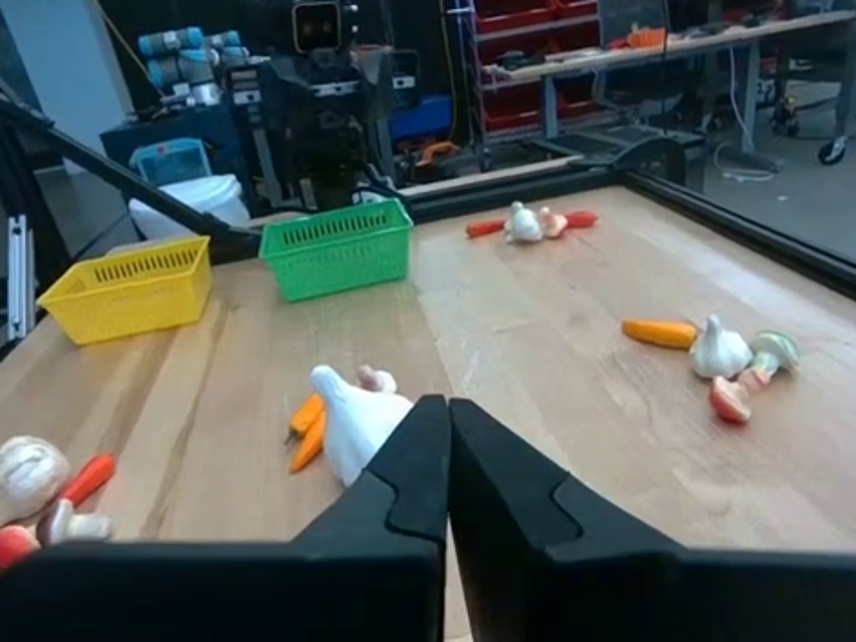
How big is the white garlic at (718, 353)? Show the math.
Real size: about 3.4 cm
Opposite edges: (700, 377), (735, 332)
Size in the image = sqrt((735 - 700)^2 + (377 - 332)^2) = 57 px
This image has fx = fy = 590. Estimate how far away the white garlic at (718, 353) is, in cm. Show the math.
Depth = focal length * real size / size in the image = 590 * 3.4 / 57 = 35.2 cm
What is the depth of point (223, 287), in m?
0.666
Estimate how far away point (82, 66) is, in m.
3.797
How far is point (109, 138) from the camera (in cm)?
254.1
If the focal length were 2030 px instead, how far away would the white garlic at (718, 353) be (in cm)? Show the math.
Depth = focal length * real size / size in the image = 2030 * 3.4 / 57 = 121.1 cm
